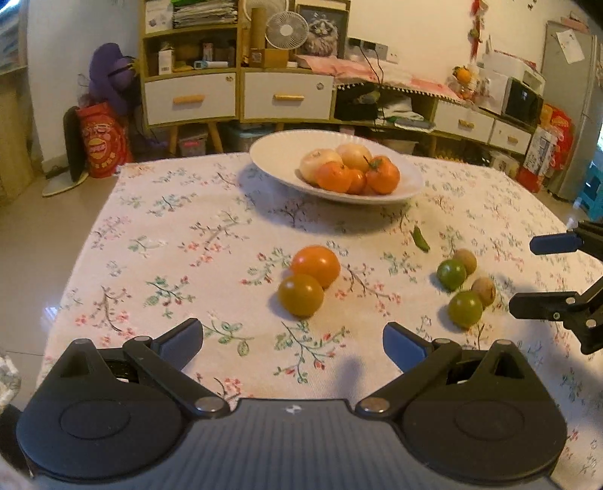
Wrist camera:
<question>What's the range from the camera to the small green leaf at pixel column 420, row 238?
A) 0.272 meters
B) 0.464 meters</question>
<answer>A) 0.272 meters</answer>
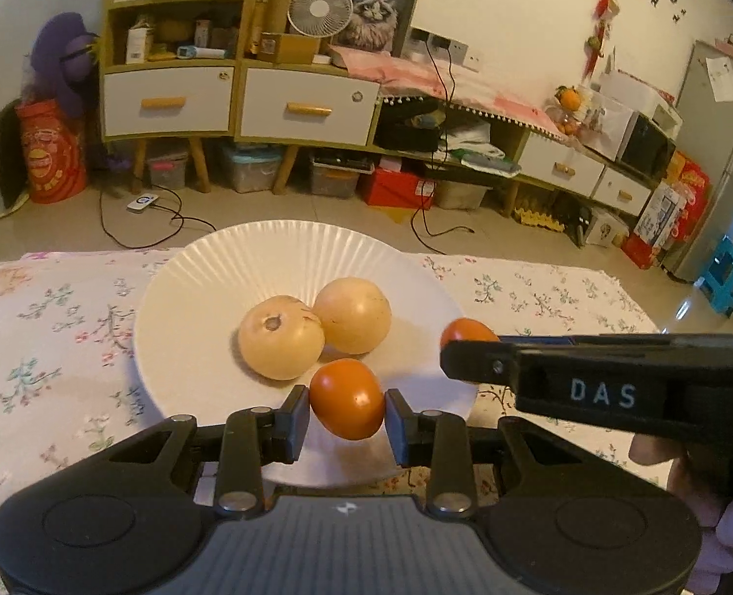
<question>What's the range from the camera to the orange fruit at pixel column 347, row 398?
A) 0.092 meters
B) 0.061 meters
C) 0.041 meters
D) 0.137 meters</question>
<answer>D) 0.137 meters</answer>
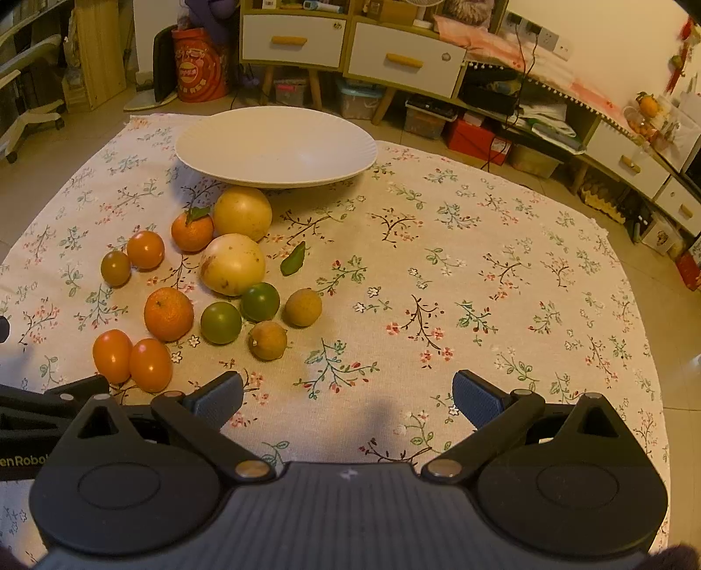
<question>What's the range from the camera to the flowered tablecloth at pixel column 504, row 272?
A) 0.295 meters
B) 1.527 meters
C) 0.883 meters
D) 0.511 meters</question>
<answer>A) 0.295 meters</answer>
